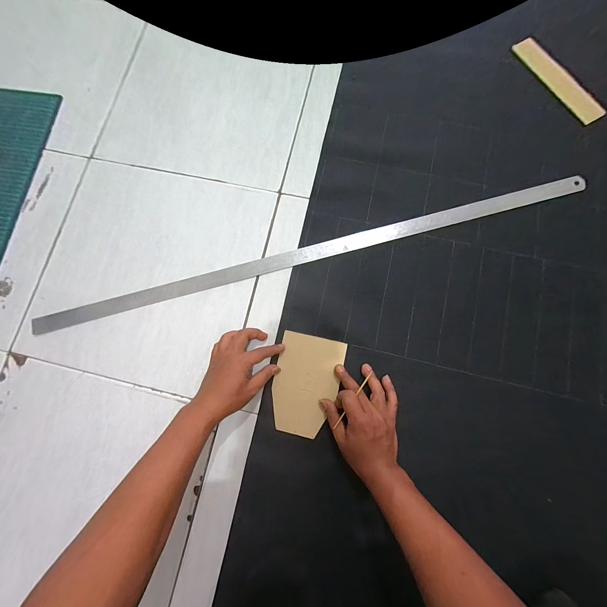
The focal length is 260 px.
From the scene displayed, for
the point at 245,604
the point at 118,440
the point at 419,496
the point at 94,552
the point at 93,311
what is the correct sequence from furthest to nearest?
the point at 93,311 → the point at 118,440 → the point at 245,604 → the point at 419,496 → the point at 94,552

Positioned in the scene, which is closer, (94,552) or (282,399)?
(94,552)

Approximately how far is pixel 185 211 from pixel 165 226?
4.7 centimetres

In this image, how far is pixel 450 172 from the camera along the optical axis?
48.6 cm

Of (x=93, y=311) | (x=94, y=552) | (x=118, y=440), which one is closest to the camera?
(x=94, y=552)

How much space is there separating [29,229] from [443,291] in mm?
793

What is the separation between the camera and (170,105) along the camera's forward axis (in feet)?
1.806

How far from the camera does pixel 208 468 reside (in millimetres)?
415

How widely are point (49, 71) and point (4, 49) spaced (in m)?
0.136

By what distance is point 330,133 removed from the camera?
0.509 metres

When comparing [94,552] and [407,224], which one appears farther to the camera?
[407,224]

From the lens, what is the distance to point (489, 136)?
0.490 metres

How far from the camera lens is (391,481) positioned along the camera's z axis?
1.111 feet

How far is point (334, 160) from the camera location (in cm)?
50.1

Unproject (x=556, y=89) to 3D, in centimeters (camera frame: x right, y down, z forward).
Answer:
(49.3, -41.7, 50.3)

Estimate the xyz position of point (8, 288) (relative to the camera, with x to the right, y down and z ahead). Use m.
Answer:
(-0.555, -0.027, 0.486)

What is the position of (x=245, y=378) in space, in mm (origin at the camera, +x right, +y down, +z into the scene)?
(-85, 110, 375)

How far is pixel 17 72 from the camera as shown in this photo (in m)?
0.563

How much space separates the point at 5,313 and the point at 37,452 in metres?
0.256

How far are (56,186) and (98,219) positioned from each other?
12.7 centimetres

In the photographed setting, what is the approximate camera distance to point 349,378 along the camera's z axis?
1.359 ft

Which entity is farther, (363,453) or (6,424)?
(6,424)

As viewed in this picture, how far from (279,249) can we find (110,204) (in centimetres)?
34.9
